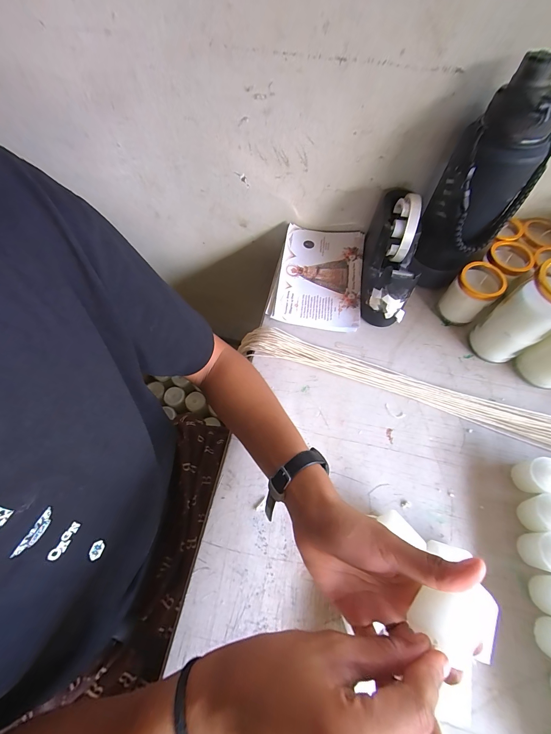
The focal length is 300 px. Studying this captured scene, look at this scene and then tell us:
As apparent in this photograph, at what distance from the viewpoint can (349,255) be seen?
540 mm

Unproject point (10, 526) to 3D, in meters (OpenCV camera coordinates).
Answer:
(-0.166, 0.100, 0.185)

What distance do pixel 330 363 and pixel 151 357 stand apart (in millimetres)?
250

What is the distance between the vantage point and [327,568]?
23.6cm

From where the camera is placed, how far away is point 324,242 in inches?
22.25

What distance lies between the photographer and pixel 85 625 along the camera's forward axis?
0.880 feet

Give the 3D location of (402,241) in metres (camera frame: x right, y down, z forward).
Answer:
(0.180, -0.178, 0.420)

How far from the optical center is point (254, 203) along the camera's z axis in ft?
1.84

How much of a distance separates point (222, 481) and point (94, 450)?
16.8 centimetres

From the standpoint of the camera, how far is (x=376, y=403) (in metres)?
0.42

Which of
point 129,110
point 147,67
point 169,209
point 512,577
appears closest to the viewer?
point 512,577

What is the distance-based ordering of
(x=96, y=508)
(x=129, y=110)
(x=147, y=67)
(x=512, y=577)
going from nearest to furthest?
(x=96, y=508)
(x=512, y=577)
(x=147, y=67)
(x=129, y=110)

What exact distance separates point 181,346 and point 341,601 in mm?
267

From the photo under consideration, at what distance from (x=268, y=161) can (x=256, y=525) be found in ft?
1.79

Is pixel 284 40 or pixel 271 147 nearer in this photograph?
pixel 284 40

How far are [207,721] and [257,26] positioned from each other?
63.4cm

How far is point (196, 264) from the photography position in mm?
736

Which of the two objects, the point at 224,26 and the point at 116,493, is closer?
the point at 116,493

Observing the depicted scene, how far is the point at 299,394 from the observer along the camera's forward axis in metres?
0.42

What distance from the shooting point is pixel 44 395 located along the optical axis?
0.638ft

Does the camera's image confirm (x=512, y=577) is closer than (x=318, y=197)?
Yes

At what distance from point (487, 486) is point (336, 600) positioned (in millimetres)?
260

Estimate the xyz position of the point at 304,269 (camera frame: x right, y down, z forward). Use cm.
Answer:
(5.1, -17.2, 52.3)
